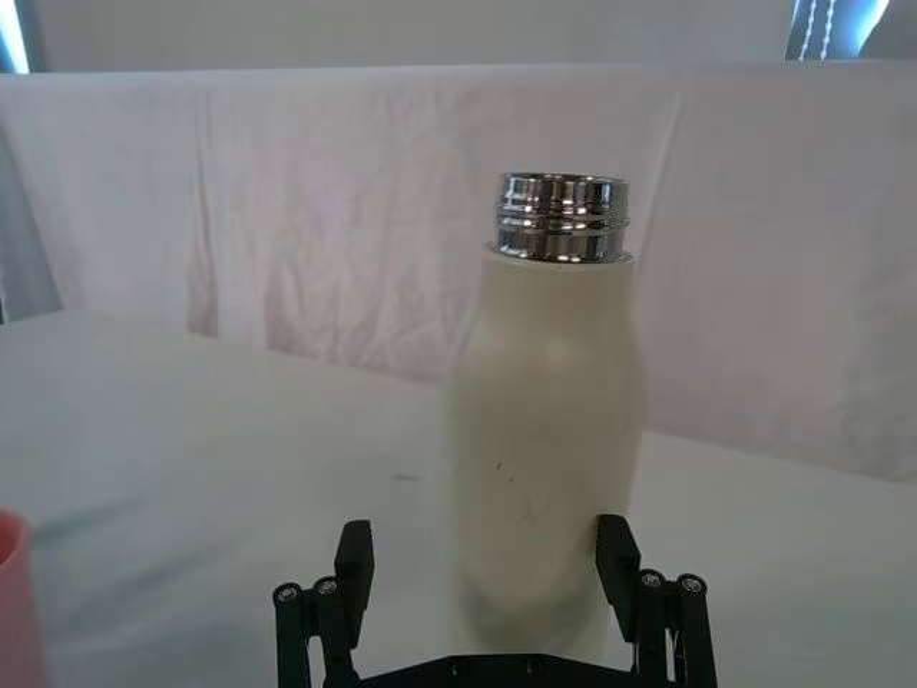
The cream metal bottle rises 8.7in from the table.
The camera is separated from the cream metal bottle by 5.9in.
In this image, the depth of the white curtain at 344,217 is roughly 24.8in.
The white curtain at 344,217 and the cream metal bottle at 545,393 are 20.9in apart.
